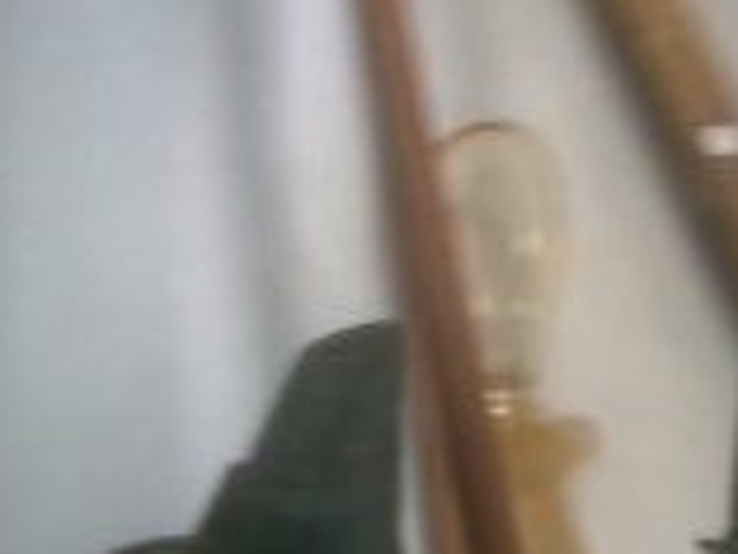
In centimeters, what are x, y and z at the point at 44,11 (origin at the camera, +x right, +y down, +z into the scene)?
(-5.4, -4.4, 18.1)

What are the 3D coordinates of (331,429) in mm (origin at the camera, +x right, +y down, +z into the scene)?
(-3, 13, 84)

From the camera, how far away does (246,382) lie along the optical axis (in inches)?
6.81

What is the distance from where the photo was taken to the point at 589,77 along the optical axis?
0.634 ft

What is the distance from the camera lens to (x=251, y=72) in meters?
0.18

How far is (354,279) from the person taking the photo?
0.18 m

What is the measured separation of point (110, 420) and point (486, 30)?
0.10m

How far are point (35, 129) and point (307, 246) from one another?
48 millimetres

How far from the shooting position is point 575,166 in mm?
189

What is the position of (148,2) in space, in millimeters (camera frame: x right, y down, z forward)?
(-37, -47, 183)

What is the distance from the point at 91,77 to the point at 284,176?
36 mm

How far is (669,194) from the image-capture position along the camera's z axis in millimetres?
191

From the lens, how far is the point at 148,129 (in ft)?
0.59

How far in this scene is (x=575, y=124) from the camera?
7.52 inches

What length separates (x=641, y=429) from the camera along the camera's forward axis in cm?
18.1

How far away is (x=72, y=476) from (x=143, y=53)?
2.83 inches
